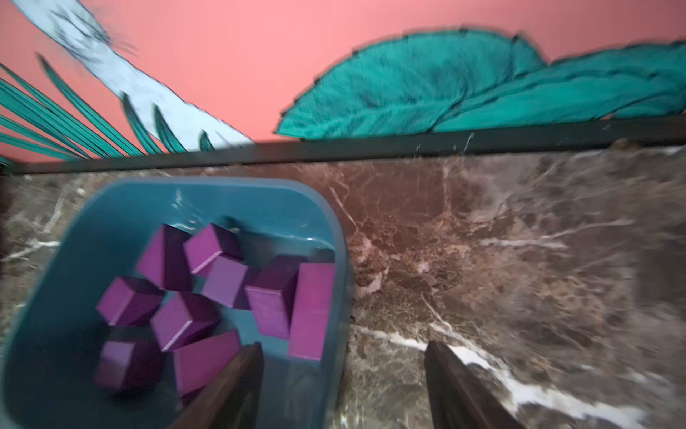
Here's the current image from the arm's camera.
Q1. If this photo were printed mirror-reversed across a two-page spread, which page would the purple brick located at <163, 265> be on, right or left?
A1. right

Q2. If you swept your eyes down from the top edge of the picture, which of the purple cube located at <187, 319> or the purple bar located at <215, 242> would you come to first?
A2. the purple bar

